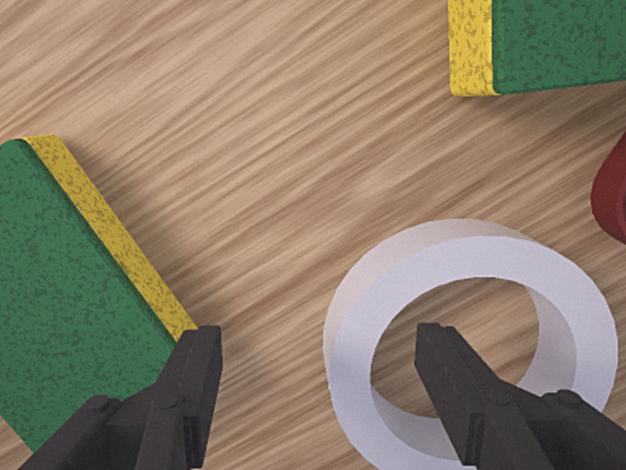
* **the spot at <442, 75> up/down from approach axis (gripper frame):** 0.077 m up.
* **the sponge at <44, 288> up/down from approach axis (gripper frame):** 0.007 m up.
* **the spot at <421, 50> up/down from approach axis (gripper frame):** 0.085 m up.
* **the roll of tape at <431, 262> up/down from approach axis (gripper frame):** 0.014 m up.
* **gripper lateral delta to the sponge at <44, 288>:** 0.091 m to the left.
